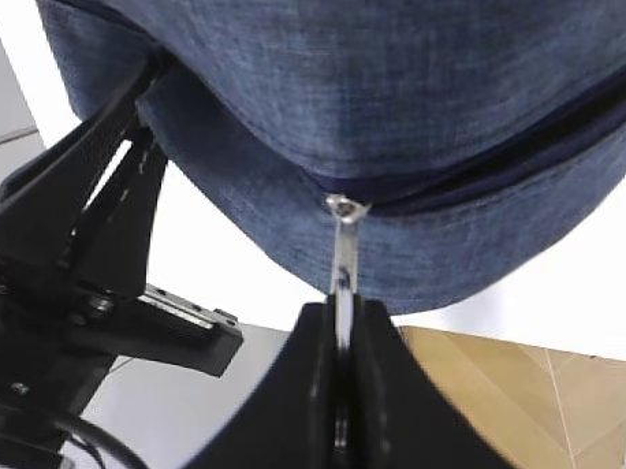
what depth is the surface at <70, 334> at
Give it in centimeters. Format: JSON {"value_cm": 24.6}
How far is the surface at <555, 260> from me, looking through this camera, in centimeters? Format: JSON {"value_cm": 35.8}
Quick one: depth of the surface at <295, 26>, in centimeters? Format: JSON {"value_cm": 10.0}
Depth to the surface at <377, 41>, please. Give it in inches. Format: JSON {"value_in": 3.9}
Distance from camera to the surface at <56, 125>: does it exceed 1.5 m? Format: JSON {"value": false}
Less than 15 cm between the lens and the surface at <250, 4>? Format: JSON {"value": true}
